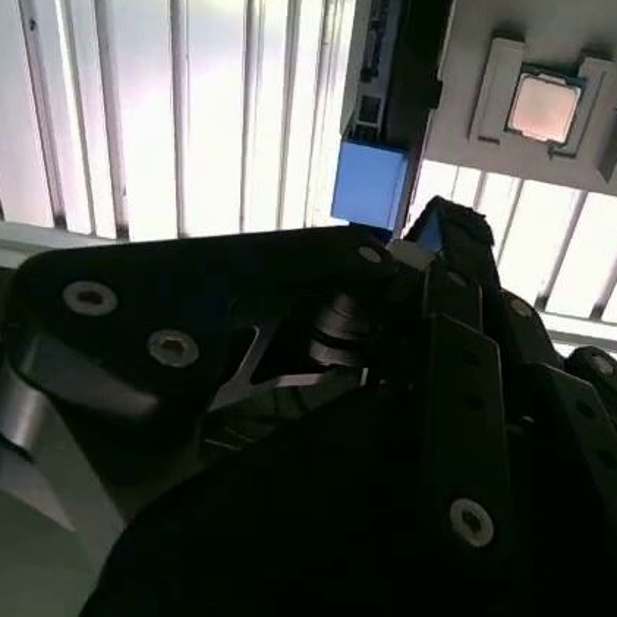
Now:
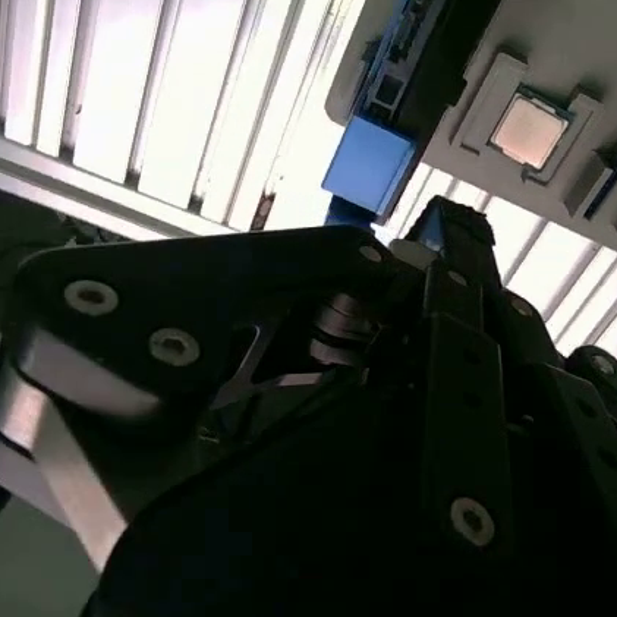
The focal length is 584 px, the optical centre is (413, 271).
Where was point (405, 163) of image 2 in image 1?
[401, 175]
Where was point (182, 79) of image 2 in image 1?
[206, 141]
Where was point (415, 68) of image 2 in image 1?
[389, 81]
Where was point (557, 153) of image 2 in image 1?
[578, 122]
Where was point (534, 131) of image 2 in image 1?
[549, 106]
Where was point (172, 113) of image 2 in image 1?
[204, 175]
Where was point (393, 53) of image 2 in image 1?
[364, 74]
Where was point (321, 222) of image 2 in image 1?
hidden
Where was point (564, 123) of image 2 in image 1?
[578, 91]
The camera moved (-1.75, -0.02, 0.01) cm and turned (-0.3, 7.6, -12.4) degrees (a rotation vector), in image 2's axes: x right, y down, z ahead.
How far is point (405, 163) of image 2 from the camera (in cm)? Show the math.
In image 1: (401, 175)
Lens distortion: small
Corrected for the turn = (401, 175) rotated by (0.3, -7.6, 12.4) degrees = (345, 162)
Disparity in x = 345 - 405 = -60 px
Pixels from centre = 345 - 413 = -68 px
Depth = (focal length * move right - pixels from centre * move ahead) / disparity = (584 * (-1.75) - (-68) * 0.01) / (-60) = (-1022 - (-0.68)) / (-60) = -1021.32 / (-60) = 17.0 cm
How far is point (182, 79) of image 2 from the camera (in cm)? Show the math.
In image 1: (206, 141)
Lens distortion: small
Corrected for the turn = (206, 141) rotated by (0.3, -7.6, 12.4) degrees = (150, 78)
Disparity in x = 150 - 182 = -32 px
Pixels from centre = 150 - 413 = -263 px
Depth = (focal length * move right - pixels from centre * move ahead) / disparity = (584 * (-1.75) - (-263) * 0.01) / (-32) = (-1022 - (-2.63)) / (-32) = -1019.37 / (-32) = 31.9 cm
